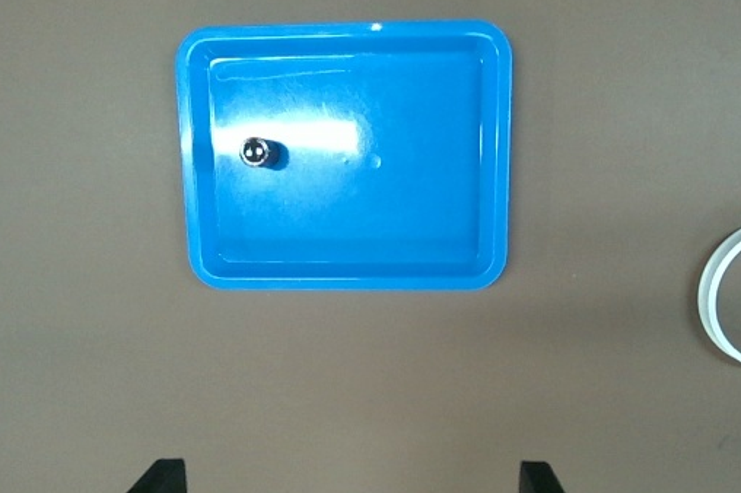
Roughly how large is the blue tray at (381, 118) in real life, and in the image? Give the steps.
Real size: about 33.3 cm
Edges: (183, 155), (508, 155)
Apparent size = 508 - 183 = 325 px
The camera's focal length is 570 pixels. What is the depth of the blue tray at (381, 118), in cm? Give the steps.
Depth = focal length * real size / apparent size = 570 * 33.3 / 325 = 58.4 cm
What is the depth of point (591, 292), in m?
0.610
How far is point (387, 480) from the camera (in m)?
0.665
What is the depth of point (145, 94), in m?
0.596
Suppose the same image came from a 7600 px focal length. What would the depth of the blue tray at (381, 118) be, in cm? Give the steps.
Depth = focal length * real size / apparent size = 7600 * 33.3 / 325 = 778.7 cm
